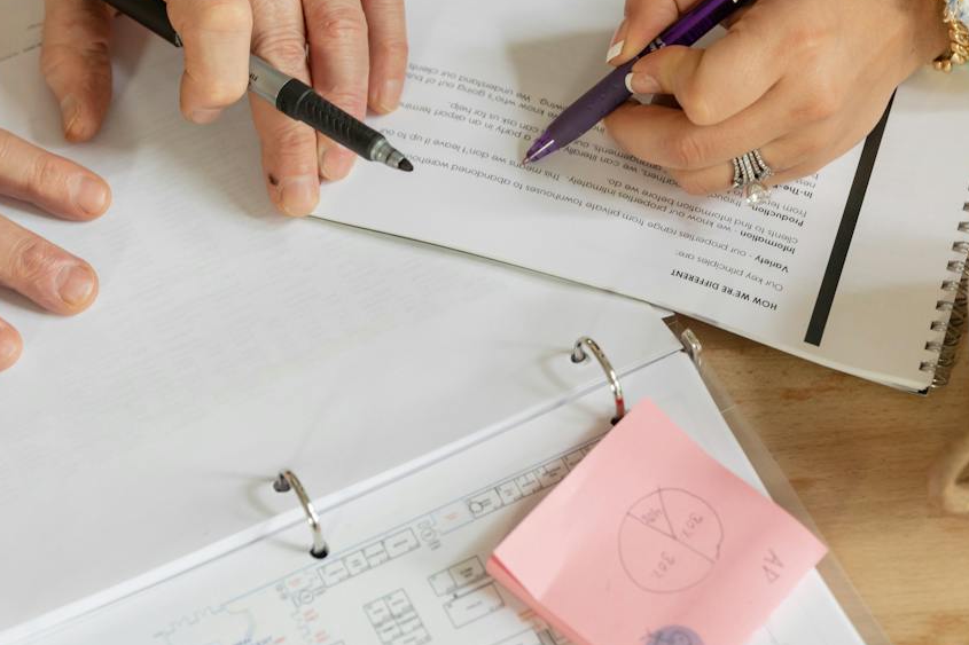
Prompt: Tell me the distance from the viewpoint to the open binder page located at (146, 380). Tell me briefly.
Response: It's 67.6cm away.

